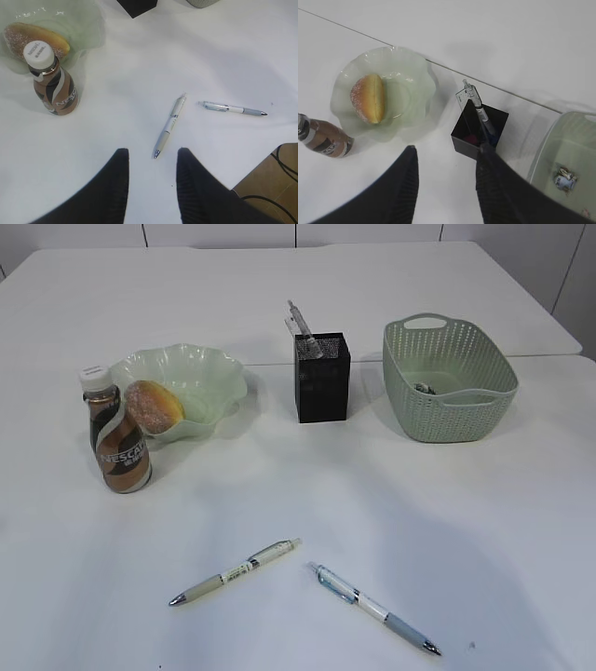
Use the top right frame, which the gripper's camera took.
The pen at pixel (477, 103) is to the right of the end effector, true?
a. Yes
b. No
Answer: a. Yes
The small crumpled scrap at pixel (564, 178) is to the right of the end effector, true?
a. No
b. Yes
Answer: b. Yes
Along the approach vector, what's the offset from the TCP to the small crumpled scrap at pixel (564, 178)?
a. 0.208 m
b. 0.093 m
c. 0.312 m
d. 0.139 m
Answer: a. 0.208 m
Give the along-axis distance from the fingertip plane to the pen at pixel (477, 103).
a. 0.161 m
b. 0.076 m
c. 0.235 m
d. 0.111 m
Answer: c. 0.235 m
